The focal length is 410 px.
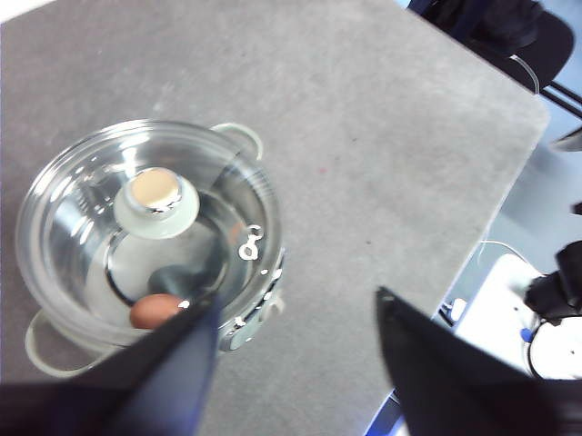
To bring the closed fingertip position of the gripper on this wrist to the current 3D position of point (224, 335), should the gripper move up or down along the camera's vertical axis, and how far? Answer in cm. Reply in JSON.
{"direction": "down", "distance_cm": 8.3}

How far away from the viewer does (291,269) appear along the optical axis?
55.0 centimetres

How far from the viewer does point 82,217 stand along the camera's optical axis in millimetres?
434

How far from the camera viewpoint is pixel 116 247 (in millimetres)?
498

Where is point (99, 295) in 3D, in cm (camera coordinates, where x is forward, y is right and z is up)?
(45.8, -21.9, -8.5)

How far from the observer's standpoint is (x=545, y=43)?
4.916 ft

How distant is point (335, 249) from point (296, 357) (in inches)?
6.18

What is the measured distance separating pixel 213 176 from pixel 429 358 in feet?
1.408

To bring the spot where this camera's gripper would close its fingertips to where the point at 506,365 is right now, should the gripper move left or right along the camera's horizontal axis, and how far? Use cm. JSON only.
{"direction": "right", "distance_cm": 4.2}

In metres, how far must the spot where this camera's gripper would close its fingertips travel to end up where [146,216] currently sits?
0.253

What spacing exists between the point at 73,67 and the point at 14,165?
19.0cm

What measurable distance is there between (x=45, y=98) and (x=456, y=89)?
2.287ft

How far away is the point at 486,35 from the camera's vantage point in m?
1.448

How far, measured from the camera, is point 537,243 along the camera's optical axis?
166.6 centimetres

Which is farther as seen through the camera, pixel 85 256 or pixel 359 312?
pixel 359 312

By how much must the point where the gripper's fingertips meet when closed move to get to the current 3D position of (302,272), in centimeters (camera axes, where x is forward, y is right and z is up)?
(41.8, 0.6, -4.6)

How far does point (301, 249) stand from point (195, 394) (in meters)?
0.461

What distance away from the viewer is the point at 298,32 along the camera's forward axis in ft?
2.560

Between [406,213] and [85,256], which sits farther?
[406,213]

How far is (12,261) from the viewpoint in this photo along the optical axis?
0.485 meters

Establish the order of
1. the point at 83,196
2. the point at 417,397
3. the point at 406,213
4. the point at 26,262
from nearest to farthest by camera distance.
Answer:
the point at 417,397, the point at 26,262, the point at 83,196, the point at 406,213

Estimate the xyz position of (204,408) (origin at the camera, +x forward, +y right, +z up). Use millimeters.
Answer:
(452, -102, -207)

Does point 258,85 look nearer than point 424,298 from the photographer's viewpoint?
No

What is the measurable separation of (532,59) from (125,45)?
1425 mm

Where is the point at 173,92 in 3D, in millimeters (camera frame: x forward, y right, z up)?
(652, -196, 199)

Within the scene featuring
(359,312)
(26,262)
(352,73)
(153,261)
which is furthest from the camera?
(352,73)

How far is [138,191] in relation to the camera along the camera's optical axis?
347mm
